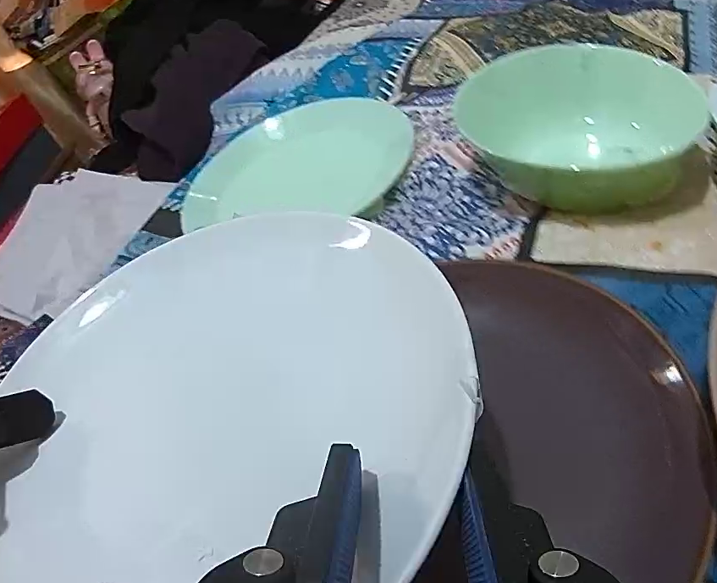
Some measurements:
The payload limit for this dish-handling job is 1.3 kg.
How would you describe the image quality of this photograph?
Slightly soft, with bright glare spots
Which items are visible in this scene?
The scene contains a white plate, a dark brown plate, a mint-green plate, a mint-green bowl, white paper, a patterned cloth and black gripper parts.
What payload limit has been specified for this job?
The specified payload limit is 1.3 kg.
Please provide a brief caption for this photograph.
A robotic gripper reaches the edge of a white plate among other dishes on a patterned cloth.
Of the flat mint-green plate at [300, 157] and the dark brown round plate at [585, 453], which sits deeper in the scene?
the flat mint-green plate
